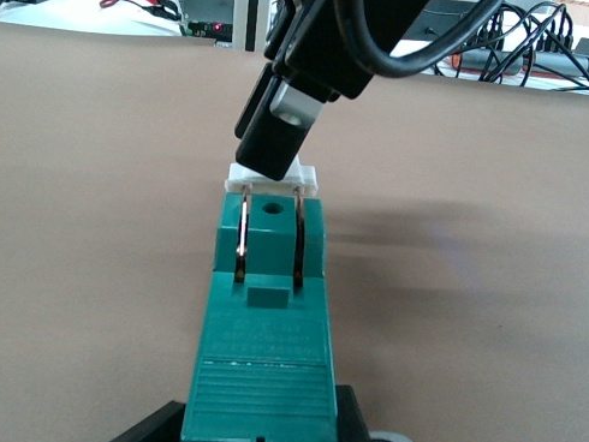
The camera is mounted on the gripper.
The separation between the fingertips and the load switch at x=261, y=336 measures 3 centimeters.
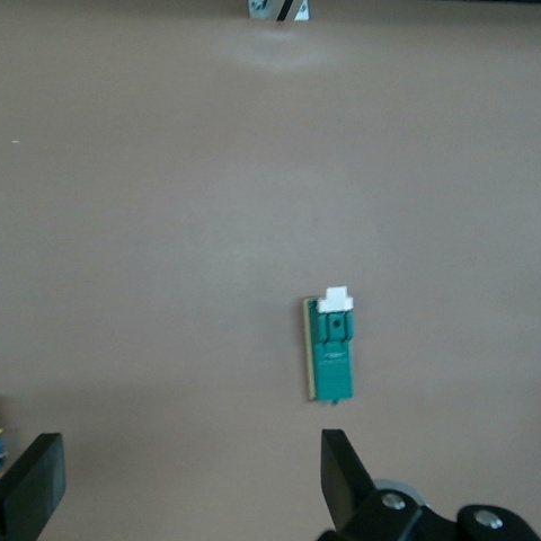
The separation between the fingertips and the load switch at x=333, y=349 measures 37 centimeters.
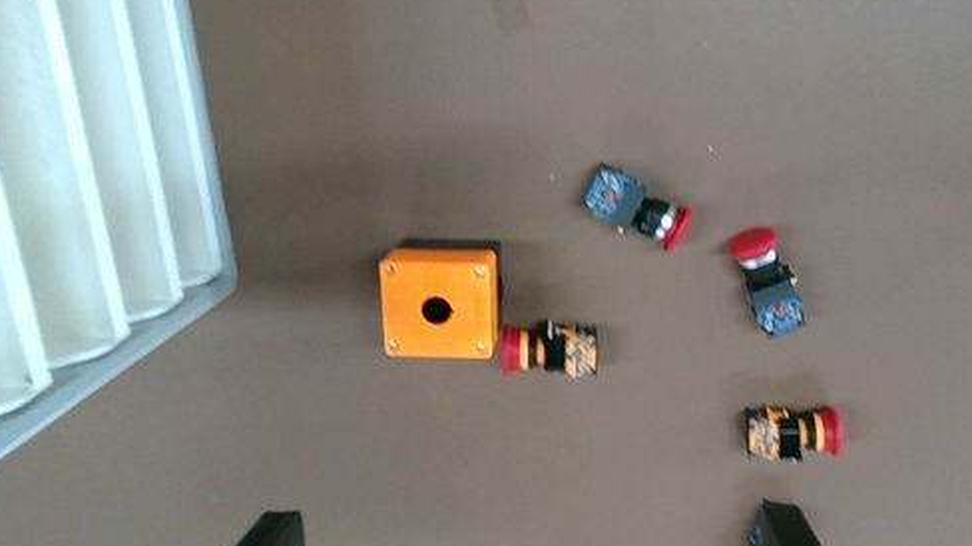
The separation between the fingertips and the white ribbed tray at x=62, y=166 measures 41 centimeters.
